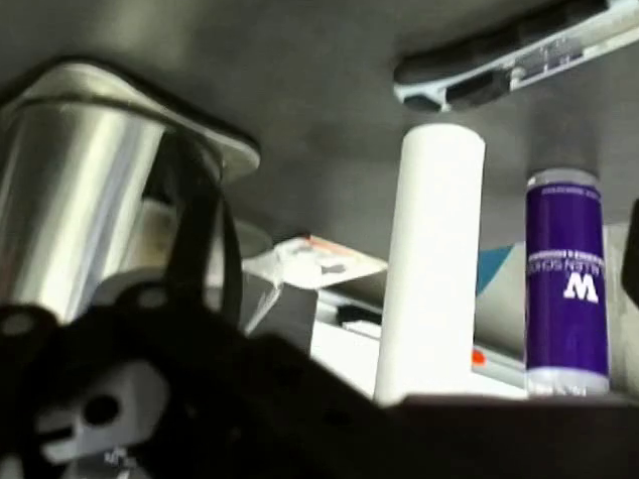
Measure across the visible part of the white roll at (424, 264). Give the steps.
Physical span: about 5.1 cm
Endpoints: (389, 261), (475, 270)
Span in the image = sqrt((475 - 389)^2 + (270 - 261)^2) = 86 px
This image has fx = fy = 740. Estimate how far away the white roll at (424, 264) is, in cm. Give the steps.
Depth = focal length * physical span / span in the image = 740 * 5.1 / 86 = 43.9 cm
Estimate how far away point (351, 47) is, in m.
0.394
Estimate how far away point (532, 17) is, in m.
0.352
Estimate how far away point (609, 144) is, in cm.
45.0
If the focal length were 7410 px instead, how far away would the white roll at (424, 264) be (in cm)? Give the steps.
Depth = focal length * physical span / span in the image = 7410 * 5.1 / 86 = 439.4 cm
